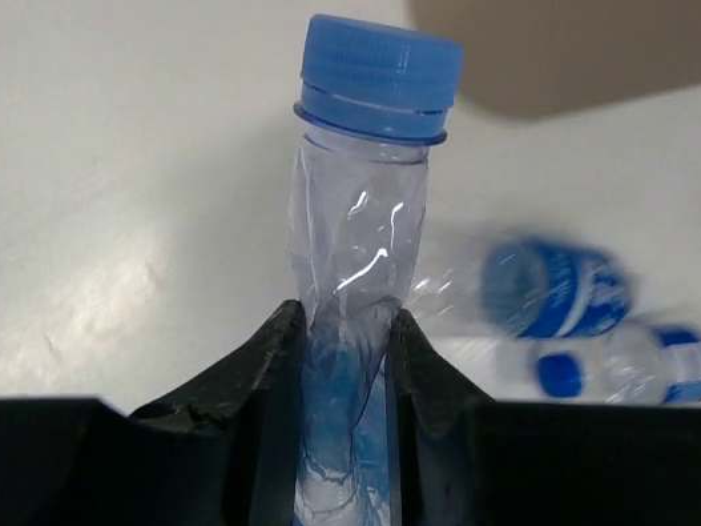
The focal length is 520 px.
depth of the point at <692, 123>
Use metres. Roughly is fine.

0.39 m.

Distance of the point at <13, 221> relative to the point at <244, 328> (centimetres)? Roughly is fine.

13 cm.

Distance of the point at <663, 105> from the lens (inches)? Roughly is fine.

15 in.

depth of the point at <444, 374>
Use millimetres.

93 mm.

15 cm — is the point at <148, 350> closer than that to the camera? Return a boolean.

False

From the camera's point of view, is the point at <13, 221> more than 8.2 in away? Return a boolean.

True

